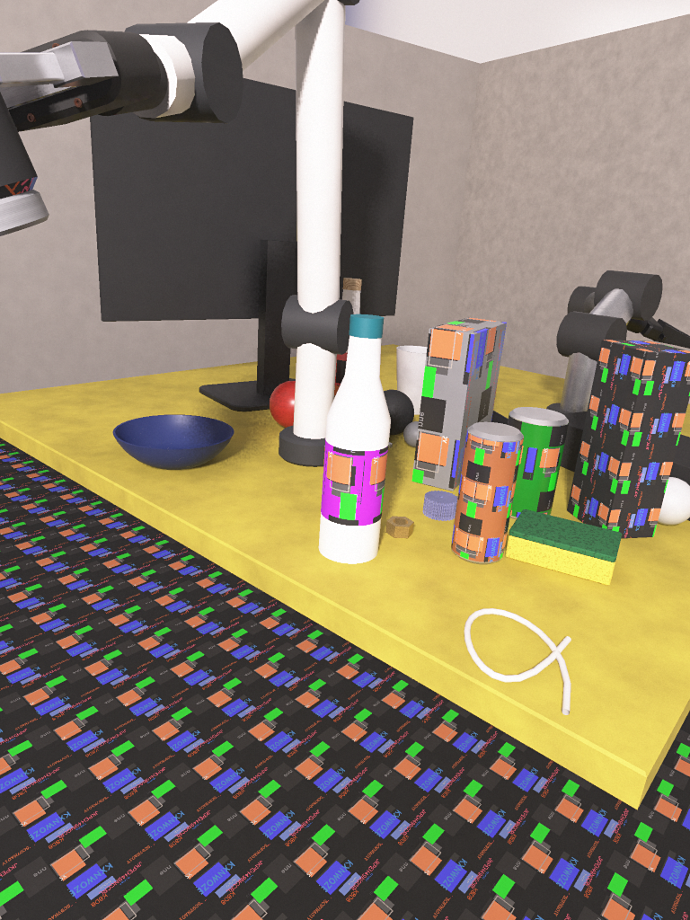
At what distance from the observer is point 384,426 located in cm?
57.8

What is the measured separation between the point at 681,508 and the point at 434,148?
4607 millimetres

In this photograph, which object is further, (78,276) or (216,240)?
(78,276)

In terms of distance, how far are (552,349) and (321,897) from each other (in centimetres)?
388.5

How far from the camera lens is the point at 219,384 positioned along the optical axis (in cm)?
122.5

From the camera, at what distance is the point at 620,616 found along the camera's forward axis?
55.7 cm

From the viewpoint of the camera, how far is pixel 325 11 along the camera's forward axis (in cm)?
65.8

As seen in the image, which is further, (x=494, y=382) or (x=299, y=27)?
(x=494, y=382)

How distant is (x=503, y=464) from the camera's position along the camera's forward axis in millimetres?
590

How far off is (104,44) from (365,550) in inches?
17.24

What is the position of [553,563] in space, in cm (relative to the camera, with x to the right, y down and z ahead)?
(20.5, 10.2, 62.4)

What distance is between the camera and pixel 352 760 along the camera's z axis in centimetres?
160.2

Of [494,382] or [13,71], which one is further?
[494,382]

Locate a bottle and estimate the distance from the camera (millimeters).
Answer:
[356,451], 574 millimeters

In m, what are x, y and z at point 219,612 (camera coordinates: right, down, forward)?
(-0.429, 0.522, 2.175)

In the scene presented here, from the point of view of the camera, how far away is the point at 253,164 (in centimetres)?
104.5

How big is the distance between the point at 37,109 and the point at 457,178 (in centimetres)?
501.9

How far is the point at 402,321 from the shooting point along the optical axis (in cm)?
502.0
